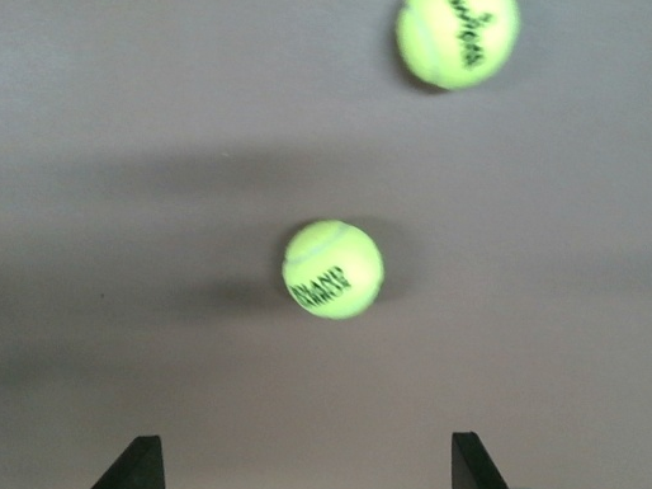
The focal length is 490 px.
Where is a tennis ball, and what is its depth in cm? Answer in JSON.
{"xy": [459, 17], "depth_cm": 26.6}
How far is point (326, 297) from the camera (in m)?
0.330
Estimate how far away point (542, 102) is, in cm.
33.9
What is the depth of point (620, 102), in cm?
33.7
